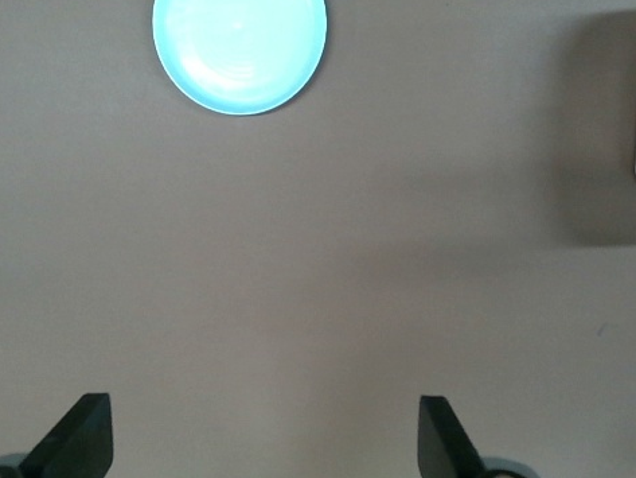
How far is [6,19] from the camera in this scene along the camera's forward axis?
554mm

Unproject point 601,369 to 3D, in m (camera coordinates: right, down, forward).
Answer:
(0.346, 0.159, 0.650)

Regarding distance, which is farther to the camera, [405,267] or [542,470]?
[542,470]

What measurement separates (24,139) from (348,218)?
387mm

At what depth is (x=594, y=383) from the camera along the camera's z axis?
0.654 meters

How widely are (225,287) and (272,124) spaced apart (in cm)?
20.1

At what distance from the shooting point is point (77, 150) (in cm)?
58.8

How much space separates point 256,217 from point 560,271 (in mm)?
361

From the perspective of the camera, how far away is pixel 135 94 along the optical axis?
573mm

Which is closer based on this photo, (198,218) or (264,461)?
(198,218)

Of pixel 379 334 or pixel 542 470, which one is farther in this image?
pixel 542 470

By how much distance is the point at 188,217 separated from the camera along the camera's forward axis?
1.989 feet

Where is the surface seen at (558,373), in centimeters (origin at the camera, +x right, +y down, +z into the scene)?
(29.5, 16.5, 65.1)

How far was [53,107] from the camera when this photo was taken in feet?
1.892

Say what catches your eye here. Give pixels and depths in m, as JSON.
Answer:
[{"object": "round pale-blue plate", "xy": [241, 23], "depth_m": 0.548}]

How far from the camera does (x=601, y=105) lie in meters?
0.576

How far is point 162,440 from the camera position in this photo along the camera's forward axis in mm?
675

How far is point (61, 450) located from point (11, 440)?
694 millimetres
